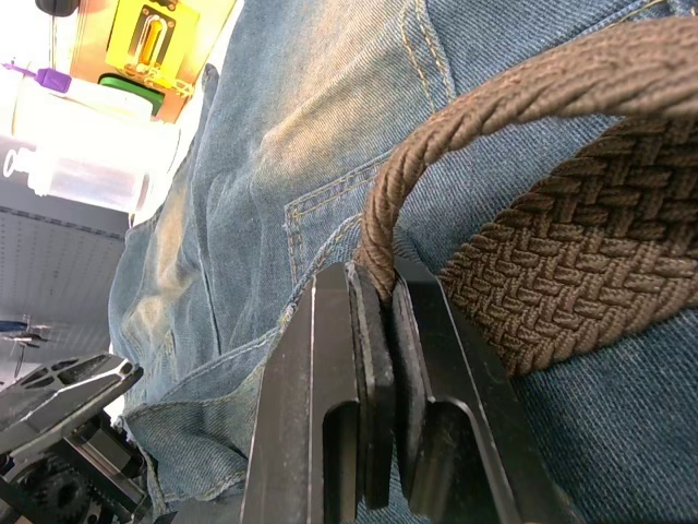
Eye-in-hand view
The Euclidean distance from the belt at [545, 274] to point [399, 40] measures 10 centimeters.
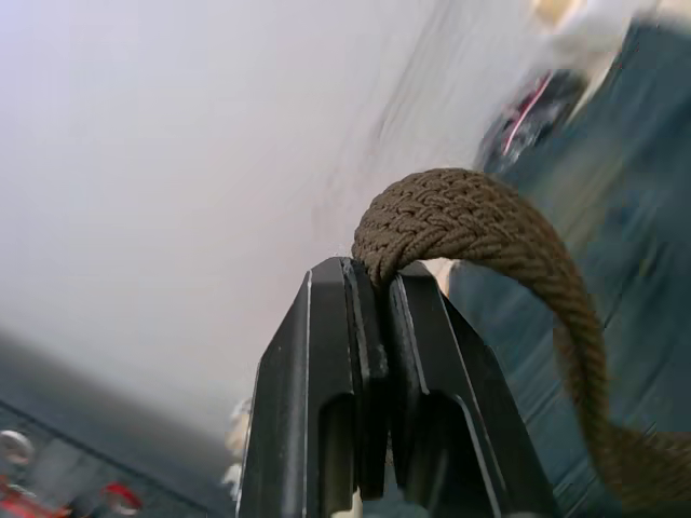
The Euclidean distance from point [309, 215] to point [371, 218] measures 64 centimeters.
